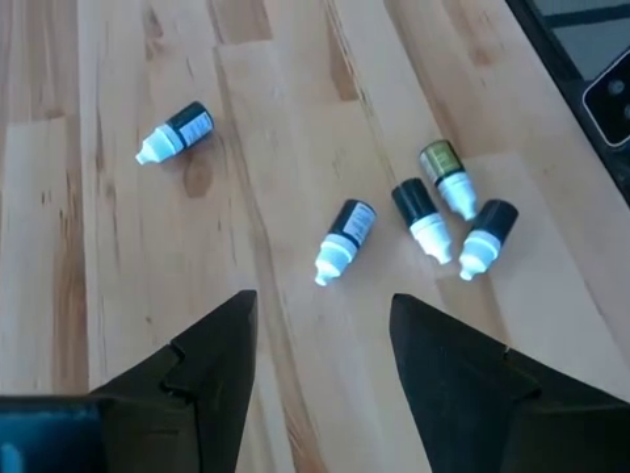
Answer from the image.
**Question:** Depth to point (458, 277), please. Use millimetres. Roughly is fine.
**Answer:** 235 mm

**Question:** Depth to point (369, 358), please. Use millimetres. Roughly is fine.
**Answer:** 213 mm

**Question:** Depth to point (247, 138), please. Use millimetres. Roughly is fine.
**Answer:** 262 mm

